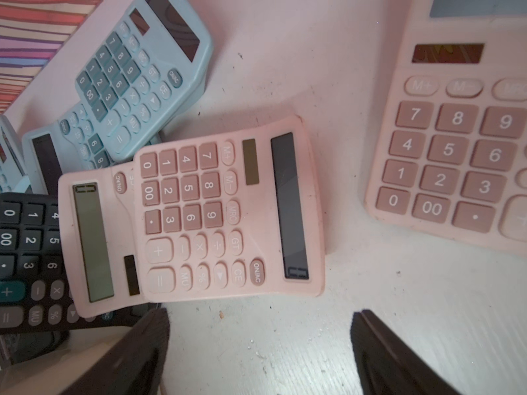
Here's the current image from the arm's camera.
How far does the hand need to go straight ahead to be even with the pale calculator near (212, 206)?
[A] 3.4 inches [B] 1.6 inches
A
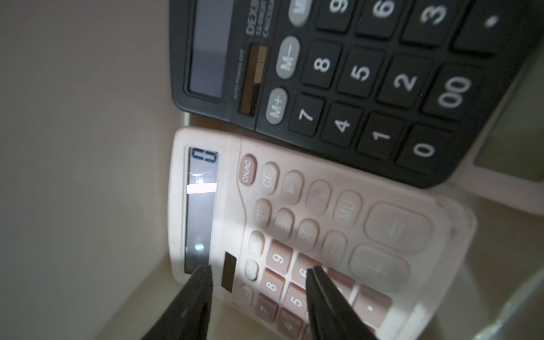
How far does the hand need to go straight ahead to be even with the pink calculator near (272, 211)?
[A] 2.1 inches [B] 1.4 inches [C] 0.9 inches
C
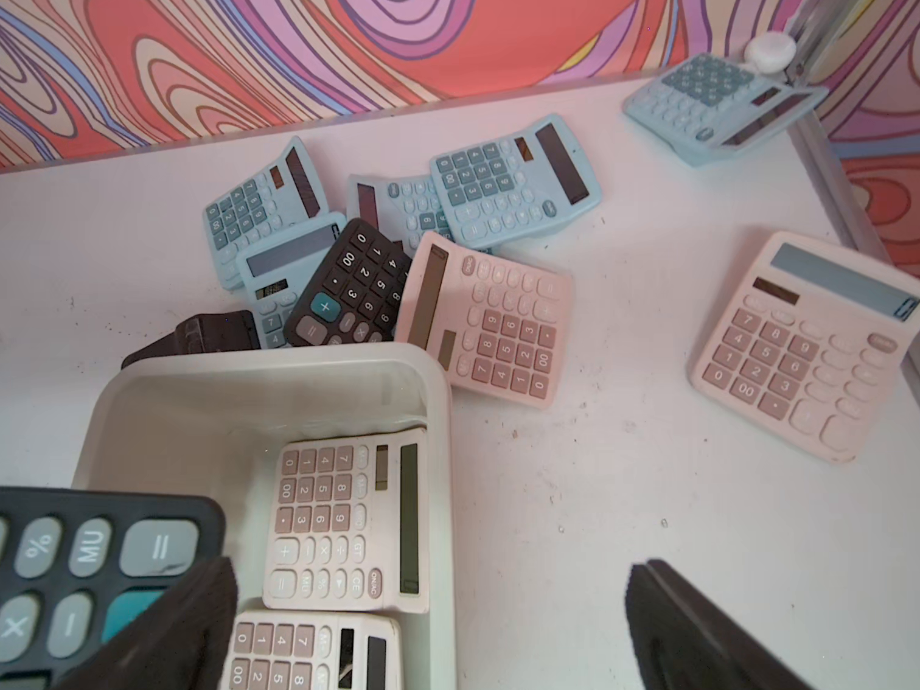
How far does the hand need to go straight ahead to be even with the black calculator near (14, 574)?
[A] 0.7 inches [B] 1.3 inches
B
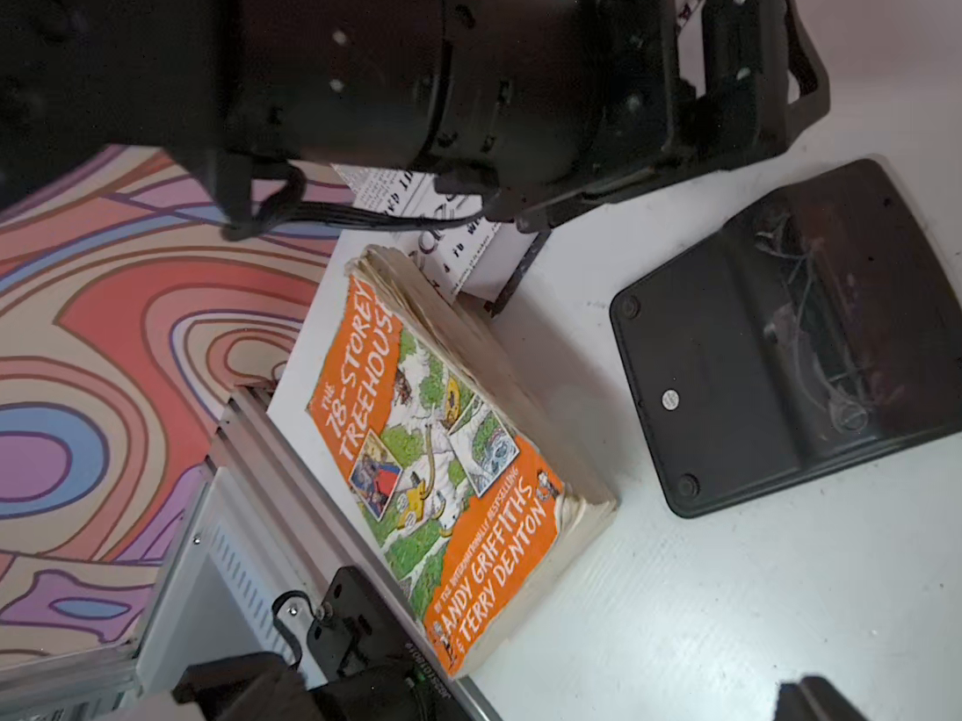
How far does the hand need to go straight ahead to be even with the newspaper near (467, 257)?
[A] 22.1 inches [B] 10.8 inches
B
